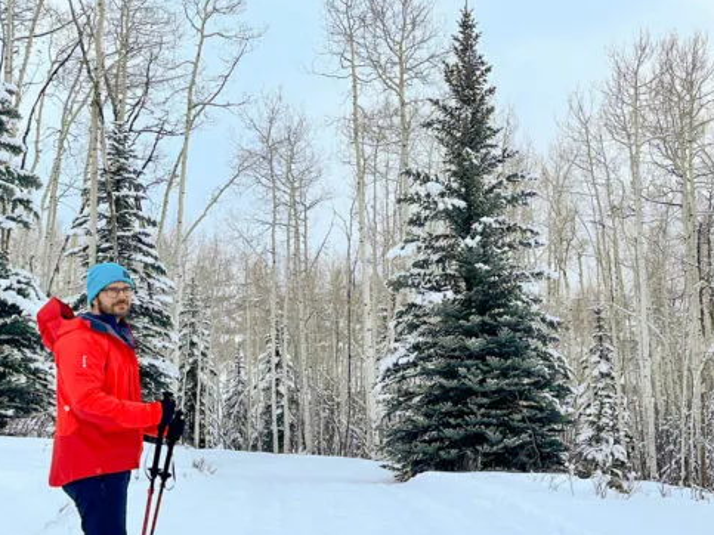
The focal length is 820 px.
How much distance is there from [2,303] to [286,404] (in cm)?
1948

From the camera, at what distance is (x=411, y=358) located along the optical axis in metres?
14.5

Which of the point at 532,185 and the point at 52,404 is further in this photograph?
the point at 532,185

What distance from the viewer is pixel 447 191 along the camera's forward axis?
48.2 ft

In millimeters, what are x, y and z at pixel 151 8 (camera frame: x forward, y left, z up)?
(22026, 5196, 6688)

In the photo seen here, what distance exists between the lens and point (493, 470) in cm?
1337

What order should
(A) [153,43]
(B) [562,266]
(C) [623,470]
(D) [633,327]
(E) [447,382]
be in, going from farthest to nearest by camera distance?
1. (B) [562,266]
2. (D) [633,327]
3. (A) [153,43]
4. (C) [623,470]
5. (E) [447,382]

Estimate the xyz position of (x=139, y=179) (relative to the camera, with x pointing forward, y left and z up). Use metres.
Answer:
(21.10, 5.24, 2.17)

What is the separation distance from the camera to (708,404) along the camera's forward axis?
25993 millimetres

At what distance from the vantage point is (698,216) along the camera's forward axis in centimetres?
2629

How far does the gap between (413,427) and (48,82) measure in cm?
1256

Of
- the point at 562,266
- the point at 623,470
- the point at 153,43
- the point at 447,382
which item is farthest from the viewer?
the point at 562,266

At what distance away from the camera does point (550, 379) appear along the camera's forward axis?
14.1m

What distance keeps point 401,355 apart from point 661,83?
12.3m

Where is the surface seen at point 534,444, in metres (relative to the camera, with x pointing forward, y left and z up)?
(13.60, -2.99, -2.97)

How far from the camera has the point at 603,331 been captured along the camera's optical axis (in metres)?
24.8

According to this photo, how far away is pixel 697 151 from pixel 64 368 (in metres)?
21.7

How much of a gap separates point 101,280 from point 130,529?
378 cm

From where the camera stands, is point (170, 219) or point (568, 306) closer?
point (568, 306)

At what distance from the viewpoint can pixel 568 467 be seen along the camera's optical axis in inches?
523

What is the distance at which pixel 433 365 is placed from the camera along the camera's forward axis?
14.0 m

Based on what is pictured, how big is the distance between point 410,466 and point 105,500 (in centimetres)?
1094

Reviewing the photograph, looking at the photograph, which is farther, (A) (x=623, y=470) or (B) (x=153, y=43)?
(B) (x=153, y=43)
